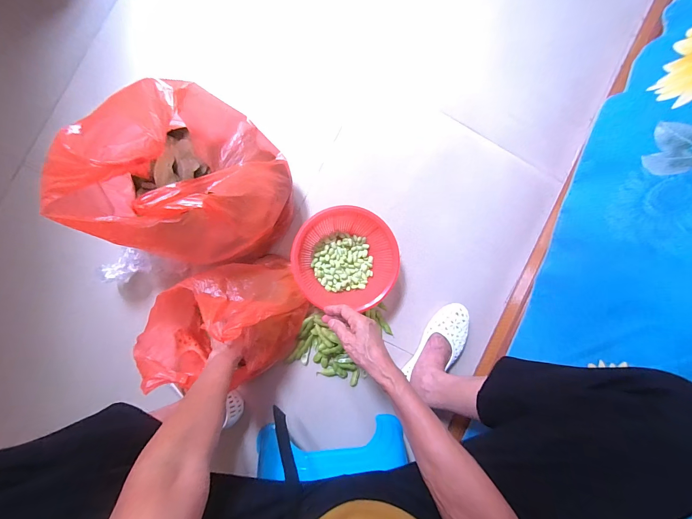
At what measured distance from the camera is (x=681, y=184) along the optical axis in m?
0.42

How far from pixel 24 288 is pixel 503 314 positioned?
3.500 feet

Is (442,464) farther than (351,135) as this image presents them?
No

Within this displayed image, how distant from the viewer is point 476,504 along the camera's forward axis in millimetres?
322

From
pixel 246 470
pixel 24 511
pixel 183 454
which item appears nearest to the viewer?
pixel 24 511

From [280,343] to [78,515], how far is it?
13.97 inches

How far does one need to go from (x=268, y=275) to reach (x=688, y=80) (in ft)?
2.41

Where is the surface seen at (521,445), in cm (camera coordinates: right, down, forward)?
(22.8, 24.3, 40.6)

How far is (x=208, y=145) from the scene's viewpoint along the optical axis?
50.5 centimetres

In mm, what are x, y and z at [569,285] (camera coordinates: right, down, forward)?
(377, 44, 529)

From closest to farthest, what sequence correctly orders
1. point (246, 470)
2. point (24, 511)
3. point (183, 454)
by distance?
point (24, 511) → point (183, 454) → point (246, 470)

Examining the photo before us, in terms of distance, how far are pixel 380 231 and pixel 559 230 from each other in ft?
1.07

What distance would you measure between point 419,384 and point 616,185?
462 mm

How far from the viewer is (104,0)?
63.1cm

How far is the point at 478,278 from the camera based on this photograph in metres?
0.68

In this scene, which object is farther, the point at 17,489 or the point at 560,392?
the point at 560,392

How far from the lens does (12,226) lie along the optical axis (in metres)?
0.63

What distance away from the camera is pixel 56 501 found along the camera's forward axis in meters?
0.25

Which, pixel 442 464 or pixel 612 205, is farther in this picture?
pixel 612 205

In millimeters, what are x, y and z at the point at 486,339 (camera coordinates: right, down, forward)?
(304, 175, 678)

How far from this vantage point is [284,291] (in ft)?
1.81

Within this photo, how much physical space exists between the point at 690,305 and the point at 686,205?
13.8 centimetres

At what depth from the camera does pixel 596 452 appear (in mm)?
348
